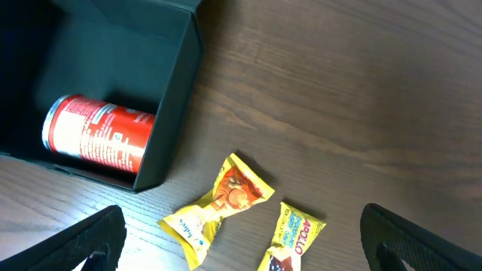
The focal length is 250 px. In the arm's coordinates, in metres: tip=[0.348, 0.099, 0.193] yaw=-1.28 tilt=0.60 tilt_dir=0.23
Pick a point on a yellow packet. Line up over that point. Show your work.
Yellow packet: pixel (239, 190)
Going straight down, the gripper lands at: (232, 194)
Error right in the picture ~ 0.007 m
Error up in the picture ~ 0.003 m
Picture right, in the arm's axes = (cos(yaw), sin(yaw)) = (cos(-1.28), sin(-1.28)) = (0.287, -0.958)
Picture up, in the arm's axes = (-sin(yaw), cos(yaw)) = (0.958, 0.287)
Move = error right * picture right + error up * picture up = 0.007 * (0.287, -0.958) + 0.003 * (0.958, 0.287) = (0.005, -0.006) m
New position = tip + move = (0.348, 0.099) + (0.005, -0.006) = (0.353, 0.093) m
Distance to move = sqrt(0.005**2 + (-0.006)**2) = 0.008 m
Lined up before moving (within 0.02 m)? 0.008 < 0.02, so yes
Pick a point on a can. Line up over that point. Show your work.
Can: pixel (96, 131)
Going straight down, the gripper lands at: (232, 194)
Error right in the picture ~ -0.131 m
Error up in the picture ~ 0.059 m
Picture right, in the arm's axes = (cos(yaw), sin(yaw)) = (cos(-1.28), sin(-1.28)) = (0.287, -0.958)
Picture up, in the arm's axes = (-sin(yaw), cos(yaw)) = (0.958, 0.287)
Move = error right * picture right + error up * picture up = -0.131 * (0.287, -0.958) + 0.059 * (0.958, 0.287) = (0.019, 0.142) m
New position = tip + move = (0.348, 0.099) + (0.019, 0.142) = (0.367, 0.241) m
Distance to move = sqrt(0.019**2 + 0.142**2) = 0.143 m
Lined up before moving (within 0.02 m)? 0.143 >= 0.02, so no
